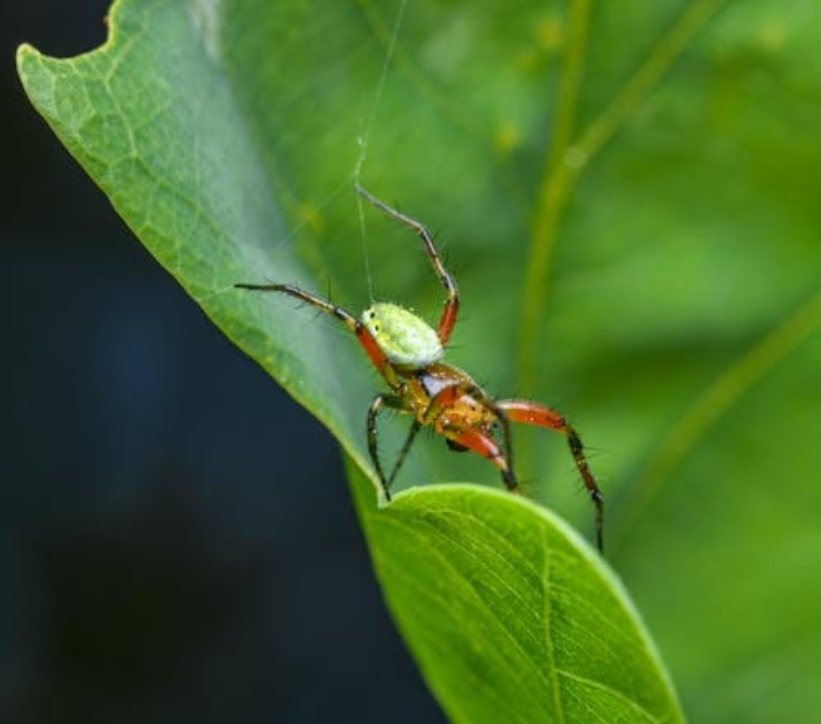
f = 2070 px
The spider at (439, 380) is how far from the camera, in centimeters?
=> 6.1
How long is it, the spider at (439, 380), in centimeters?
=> 1.3
